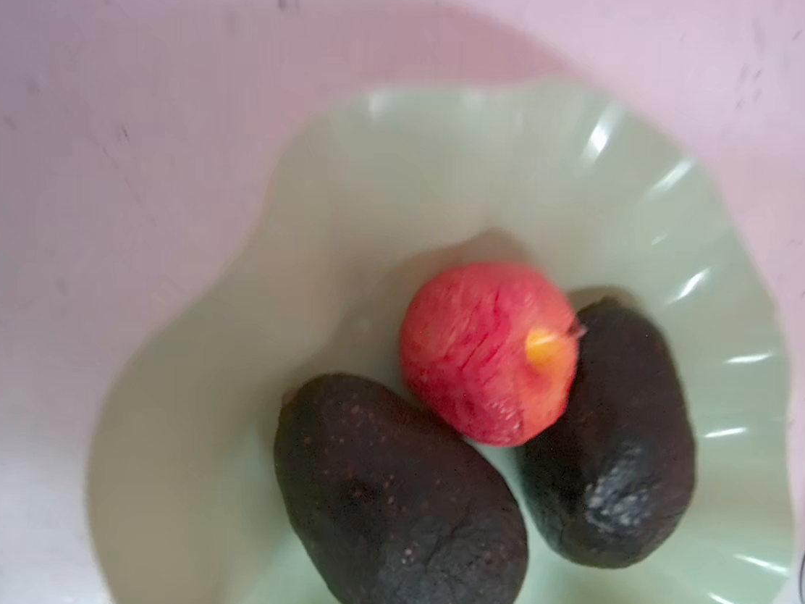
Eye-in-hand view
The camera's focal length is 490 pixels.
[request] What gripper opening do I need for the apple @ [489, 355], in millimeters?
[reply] About 57 millimeters.
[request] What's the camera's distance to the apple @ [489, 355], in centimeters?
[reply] About 14.2 centimeters from the camera.
